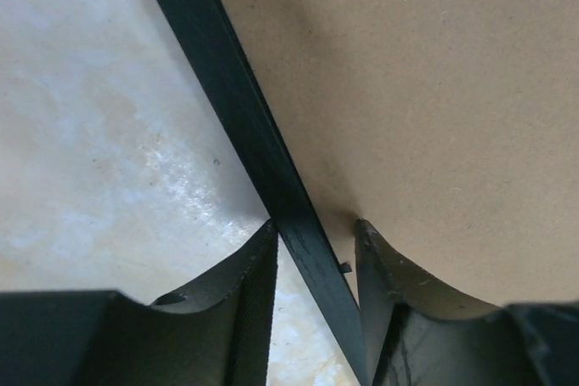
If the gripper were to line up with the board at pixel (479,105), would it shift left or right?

Right.

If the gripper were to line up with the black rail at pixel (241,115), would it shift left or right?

Left.

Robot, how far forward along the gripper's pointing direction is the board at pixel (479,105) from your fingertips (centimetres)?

3.3cm.

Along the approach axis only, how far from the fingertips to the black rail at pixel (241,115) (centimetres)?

2.0cm.

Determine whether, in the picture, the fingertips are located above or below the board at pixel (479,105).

Below.

